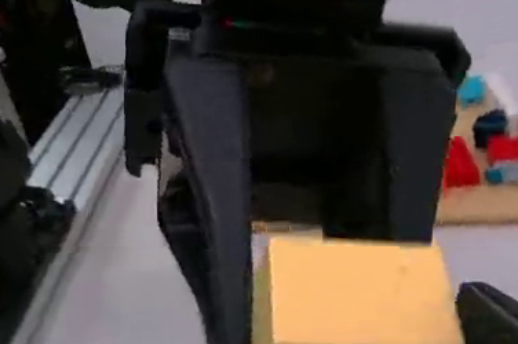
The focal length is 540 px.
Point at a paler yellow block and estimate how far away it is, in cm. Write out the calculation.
Location: (356, 319)
Edge pixels: (253, 322), (461, 332)
Apparent span = √((461 − 253)² + (332 − 322)²) = 208 px
Physical span ≈ 3.5 cm
Distance from the camera = focal length × physical span ÷ apparent span = 540 × 3.5 ÷ 208 = 9.1 cm
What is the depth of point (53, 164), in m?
0.713
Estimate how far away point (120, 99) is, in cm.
84.0
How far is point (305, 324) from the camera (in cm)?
8.8
